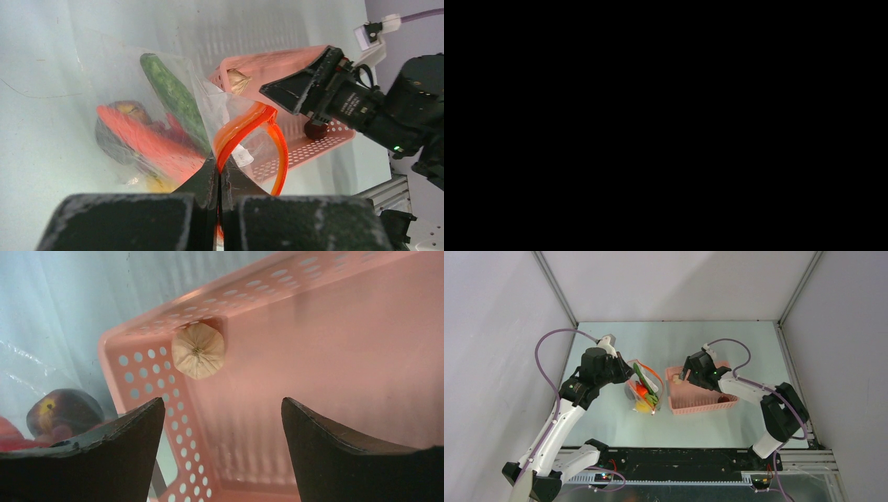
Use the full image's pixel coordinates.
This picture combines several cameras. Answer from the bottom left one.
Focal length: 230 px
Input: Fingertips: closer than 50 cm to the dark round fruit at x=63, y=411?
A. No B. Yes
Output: B.
